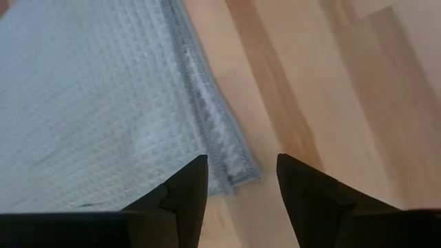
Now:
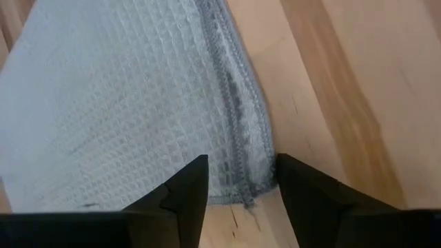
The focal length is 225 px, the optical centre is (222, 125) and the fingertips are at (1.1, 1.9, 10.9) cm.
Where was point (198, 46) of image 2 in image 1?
[171, 67]
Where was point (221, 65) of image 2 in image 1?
[191, 85]
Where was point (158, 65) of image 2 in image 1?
[134, 82]
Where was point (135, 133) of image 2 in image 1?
[109, 143]
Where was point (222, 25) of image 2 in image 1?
[191, 50]
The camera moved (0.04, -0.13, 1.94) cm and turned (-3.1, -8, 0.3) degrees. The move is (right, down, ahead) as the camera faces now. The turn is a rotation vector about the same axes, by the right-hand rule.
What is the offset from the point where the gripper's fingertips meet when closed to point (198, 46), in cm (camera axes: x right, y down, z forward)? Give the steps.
Match in image 1: (171, 67)
Lens distortion: small
Corrected for the turn = (171, 67) rotated by (3.1, 8, -0.3) degrees = (202, 55)
Shift in y = 55 - 46 = 9 px, too small to triangulate
Estimated depth ≈ 11.4 cm
Right of the camera = (x - centre x) × depth / focal length = (198 - 222) × 11.4 / 225 = -1.2 cm
Down from the camera = (y - centre y) × depth / focal length = (46 - 125) × 11.4 / 225 = -4.0 cm
Offset = (right, down, depth) - fingertips = (-1.2, -4.0, 11.4) - (1.1, 1.9, 10.9) = (-2.3, -5.9, 0.5) cm
If I closed now, would that point be between the fingertips? no
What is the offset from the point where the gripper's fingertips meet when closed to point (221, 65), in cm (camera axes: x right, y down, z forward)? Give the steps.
Match in image 1: (191, 85)
Lens distortion: small
Corrected for the turn = (191, 85) rotated by (3.1, 8, -0.3) degrees = (222, 73)
Shift in y = 73 - 65 = 8 px, too small to triangulate
Estimated depth ≈ 11.0 cm
Right of the camera = (x - centre x) × depth / focal length = (221 - 222) × 11.0 / 225 = 0.0 cm
Down from the camera = (y - centre y) × depth / focal length = (65 - 125) × 11.0 / 225 = -2.9 cm
Offset = (right, down, depth) - fingertips = (0.0, -2.9, 11.0) - (1.1, 1.9, 10.9) = (-1.1, -4.8, 0.1) cm
If I closed now, would that point be between the fingertips? no
